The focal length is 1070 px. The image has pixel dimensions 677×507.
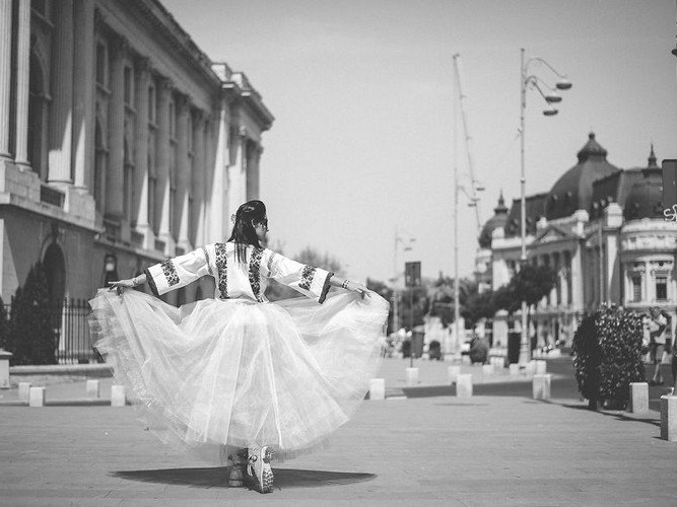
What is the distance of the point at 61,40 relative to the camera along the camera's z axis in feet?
131

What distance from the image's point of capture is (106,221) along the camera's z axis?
1884 inches

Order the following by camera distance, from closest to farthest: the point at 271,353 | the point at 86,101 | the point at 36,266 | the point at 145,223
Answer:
the point at 271,353 → the point at 36,266 → the point at 86,101 → the point at 145,223

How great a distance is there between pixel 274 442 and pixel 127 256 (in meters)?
42.9

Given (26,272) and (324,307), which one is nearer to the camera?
(324,307)

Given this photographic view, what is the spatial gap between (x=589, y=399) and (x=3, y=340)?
15.7 metres

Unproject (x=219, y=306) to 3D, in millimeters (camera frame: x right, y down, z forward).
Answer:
(-976, 438, 8829)

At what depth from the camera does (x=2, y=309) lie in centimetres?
2779

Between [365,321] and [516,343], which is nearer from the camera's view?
[365,321]

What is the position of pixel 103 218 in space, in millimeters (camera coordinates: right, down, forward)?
(-10351, -1539, 47224)

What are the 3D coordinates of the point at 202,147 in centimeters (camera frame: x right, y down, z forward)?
(-877, -684, 6925)

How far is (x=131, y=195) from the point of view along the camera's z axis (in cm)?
5366

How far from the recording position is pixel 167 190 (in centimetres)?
6004

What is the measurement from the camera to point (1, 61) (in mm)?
32442

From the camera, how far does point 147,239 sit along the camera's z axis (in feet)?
181

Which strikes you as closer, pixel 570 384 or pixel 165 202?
pixel 570 384

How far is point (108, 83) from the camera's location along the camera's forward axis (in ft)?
159

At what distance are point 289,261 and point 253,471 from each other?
1.77 metres

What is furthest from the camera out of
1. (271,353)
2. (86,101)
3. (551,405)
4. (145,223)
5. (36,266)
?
(145,223)

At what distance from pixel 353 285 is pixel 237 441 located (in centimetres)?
175

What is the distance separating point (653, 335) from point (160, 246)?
34125mm

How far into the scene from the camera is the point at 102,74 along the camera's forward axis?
4732cm

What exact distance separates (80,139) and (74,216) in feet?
12.5
